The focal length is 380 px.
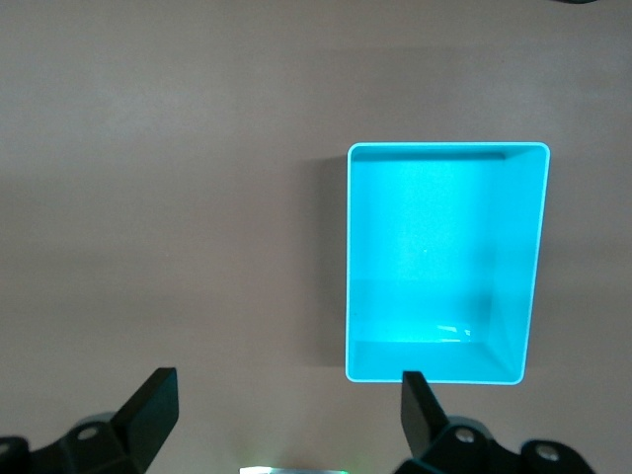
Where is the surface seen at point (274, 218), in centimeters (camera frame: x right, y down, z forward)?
(-6.5, -2.9, 55.8)

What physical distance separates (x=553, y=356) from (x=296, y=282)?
1.342ft

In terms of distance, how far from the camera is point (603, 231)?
1.760 feet

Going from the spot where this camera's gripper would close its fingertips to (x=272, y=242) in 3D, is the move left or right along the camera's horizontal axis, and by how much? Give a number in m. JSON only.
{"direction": "left", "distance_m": 0.058}

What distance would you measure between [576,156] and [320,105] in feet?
1.172

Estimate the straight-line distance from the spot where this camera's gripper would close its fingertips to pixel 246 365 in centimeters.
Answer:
47.9

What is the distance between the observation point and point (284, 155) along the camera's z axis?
53.9cm

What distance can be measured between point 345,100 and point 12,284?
23.24 inches

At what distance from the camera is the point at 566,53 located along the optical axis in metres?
0.495

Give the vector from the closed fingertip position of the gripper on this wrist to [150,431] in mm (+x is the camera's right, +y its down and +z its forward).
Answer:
(-45, 4, -38)

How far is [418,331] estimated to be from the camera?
58.8 centimetres

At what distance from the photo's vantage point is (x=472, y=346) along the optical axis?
1.895 feet

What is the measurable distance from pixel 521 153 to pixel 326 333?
1.209 ft

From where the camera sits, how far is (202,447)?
2.120ft

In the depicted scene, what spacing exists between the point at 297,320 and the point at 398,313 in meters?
0.154

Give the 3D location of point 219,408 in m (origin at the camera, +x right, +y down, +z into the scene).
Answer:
(-0.163, 0.280, 0.627)

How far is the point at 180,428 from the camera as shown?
639 millimetres

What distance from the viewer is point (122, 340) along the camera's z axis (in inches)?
24.08

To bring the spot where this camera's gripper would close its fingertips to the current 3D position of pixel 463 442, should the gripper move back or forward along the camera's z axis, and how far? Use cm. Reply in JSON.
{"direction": "back", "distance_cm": 6.3}

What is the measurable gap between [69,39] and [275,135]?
0.311 metres

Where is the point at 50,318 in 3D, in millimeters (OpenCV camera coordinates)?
(-432, 129, 610)

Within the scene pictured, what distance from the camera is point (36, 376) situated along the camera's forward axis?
0.634 meters
